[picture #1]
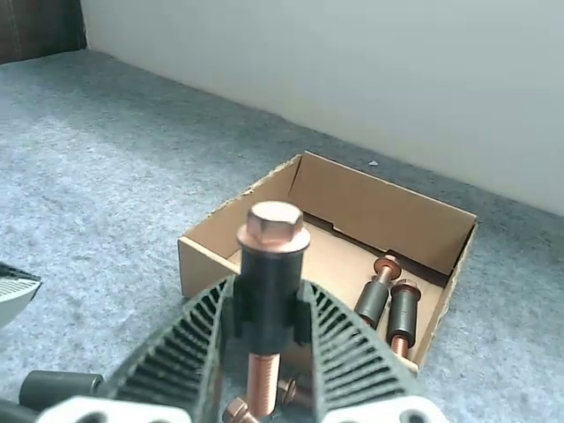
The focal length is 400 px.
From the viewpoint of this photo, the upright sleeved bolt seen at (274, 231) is 10 cm away.
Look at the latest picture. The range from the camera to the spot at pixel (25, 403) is 19 cm.
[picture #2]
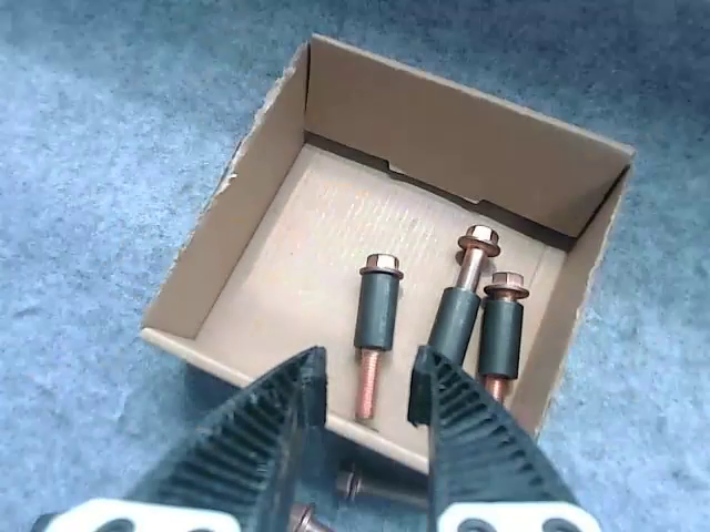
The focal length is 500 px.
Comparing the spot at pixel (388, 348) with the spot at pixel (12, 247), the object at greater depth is the spot at pixel (12, 247).
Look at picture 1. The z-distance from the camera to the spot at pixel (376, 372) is 8 cm.
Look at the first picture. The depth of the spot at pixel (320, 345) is 9 cm.
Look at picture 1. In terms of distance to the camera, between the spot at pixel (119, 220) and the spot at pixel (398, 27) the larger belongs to the spot at pixel (398, 27).
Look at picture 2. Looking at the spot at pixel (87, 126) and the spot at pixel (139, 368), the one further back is the spot at pixel (87, 126).
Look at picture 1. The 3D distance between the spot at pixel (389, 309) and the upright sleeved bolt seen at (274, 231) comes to 20 cm.
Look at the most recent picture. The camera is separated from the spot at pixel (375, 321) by 22 cm.
